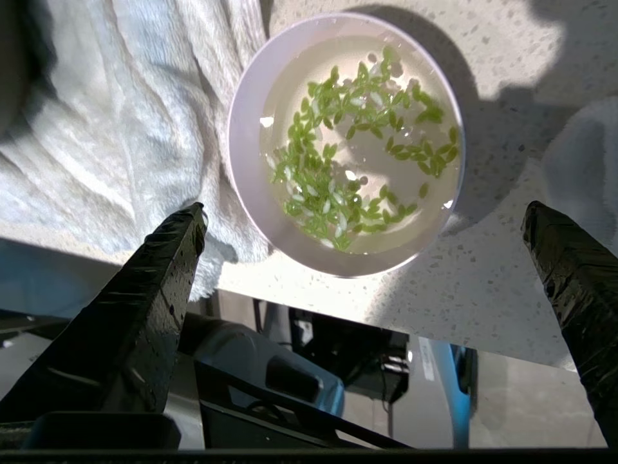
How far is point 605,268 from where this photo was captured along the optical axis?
0.292ft

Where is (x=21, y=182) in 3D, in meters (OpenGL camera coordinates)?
(-0.253, 0.044, -0.381)

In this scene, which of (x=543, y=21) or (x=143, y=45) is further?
(x=143, y=45)

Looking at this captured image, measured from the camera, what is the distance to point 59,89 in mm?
320

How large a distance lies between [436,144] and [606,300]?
12.2 cm

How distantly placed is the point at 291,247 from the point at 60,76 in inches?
8.99

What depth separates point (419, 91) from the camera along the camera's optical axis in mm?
185

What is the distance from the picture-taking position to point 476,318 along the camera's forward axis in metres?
0.232

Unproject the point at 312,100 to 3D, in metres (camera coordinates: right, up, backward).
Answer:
(0.002, 0.072, -0.228)

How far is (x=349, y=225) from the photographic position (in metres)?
0.231

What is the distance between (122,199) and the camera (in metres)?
0.330

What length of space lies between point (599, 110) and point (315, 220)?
5.67 inches

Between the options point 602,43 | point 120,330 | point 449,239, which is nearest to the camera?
point 120,330

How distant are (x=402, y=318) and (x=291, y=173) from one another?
0.370 ft

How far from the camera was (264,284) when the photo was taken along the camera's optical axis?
304 millimetres

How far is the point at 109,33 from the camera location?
241 mm

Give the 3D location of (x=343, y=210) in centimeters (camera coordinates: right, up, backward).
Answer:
(1.9, 1.2, -23.1)

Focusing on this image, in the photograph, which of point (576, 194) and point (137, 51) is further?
point (137, 51)

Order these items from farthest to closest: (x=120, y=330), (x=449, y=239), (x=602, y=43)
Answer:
(x=449, y=239), (x=602, y=43), (x=120, y=330)

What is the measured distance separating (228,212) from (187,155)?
0.040 m

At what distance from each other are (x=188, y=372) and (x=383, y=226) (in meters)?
0.228

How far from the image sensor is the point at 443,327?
0.244 m
